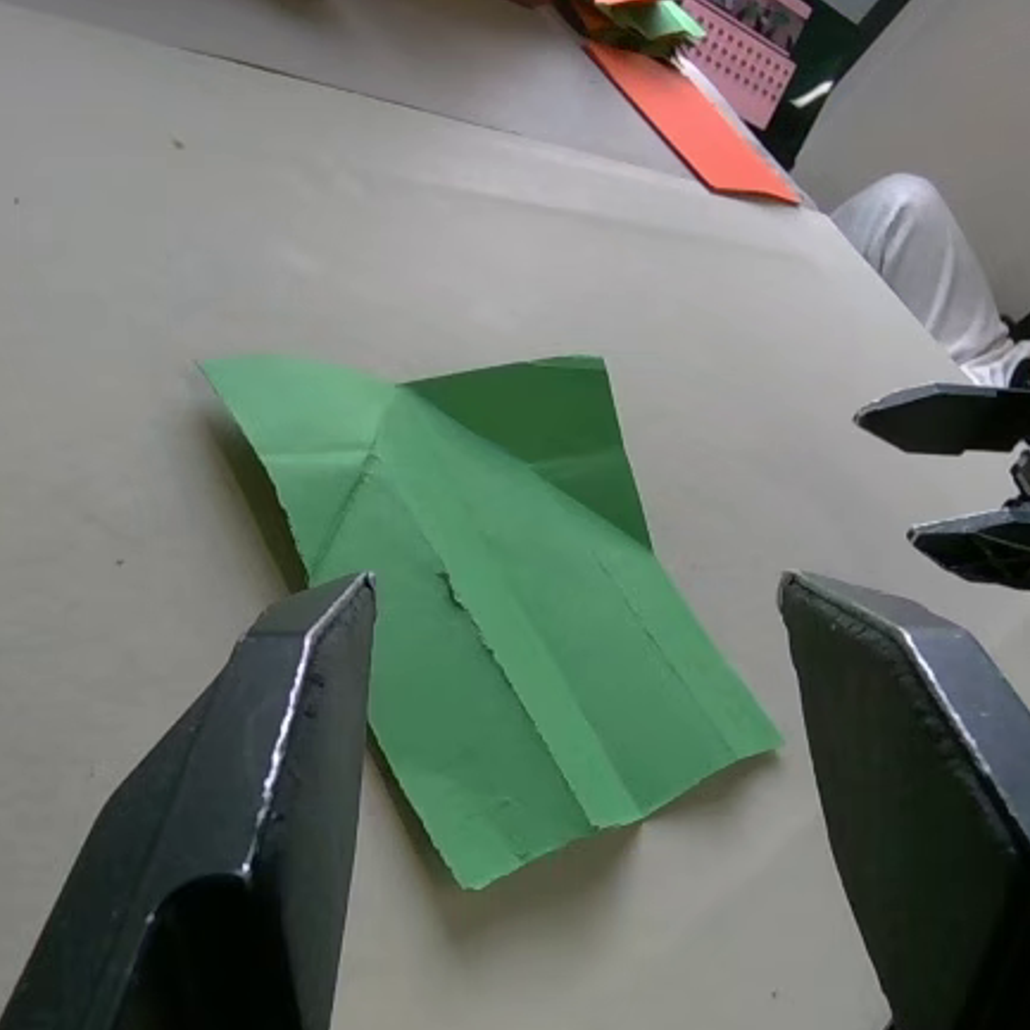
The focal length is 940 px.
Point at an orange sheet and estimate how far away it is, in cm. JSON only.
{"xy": [724, 158], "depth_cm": 68.4}
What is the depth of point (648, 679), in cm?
27.4
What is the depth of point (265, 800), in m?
0.063
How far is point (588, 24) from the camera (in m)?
0.677
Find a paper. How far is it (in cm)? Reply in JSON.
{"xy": [553, 693], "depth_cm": 24.4}
